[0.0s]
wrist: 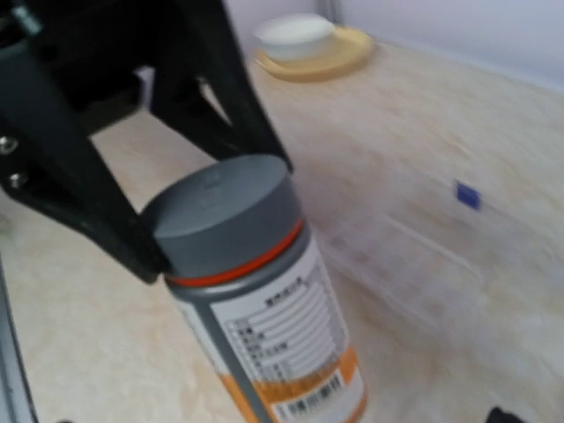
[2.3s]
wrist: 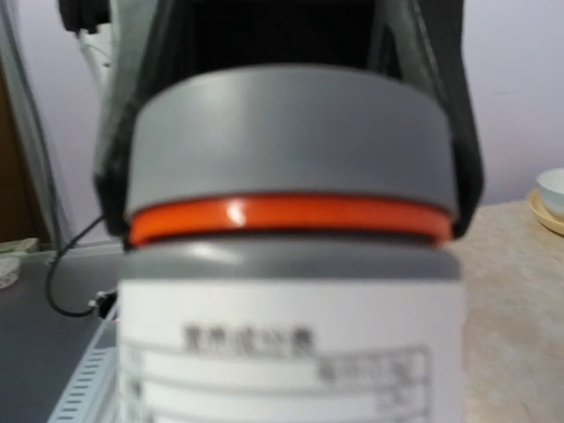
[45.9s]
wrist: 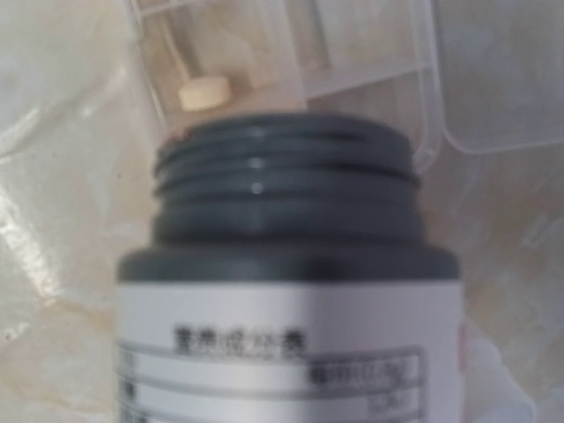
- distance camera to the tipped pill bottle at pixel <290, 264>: 4.8 cm.
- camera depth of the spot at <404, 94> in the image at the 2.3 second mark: 5.5 cm.
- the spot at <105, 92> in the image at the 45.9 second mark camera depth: 10.2 cm.
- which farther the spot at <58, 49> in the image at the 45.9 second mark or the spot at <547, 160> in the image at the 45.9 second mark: The spot at <547, 160> in the image at the 45.9 second mark.
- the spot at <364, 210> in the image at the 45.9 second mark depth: 6.1 cm.
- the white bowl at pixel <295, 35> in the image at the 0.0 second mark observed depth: 70.5 cm.
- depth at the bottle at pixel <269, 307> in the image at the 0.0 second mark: 12.9 cm.
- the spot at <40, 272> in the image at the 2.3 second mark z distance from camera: 69.9 cm.
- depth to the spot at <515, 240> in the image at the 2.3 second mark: 58.0 cm.
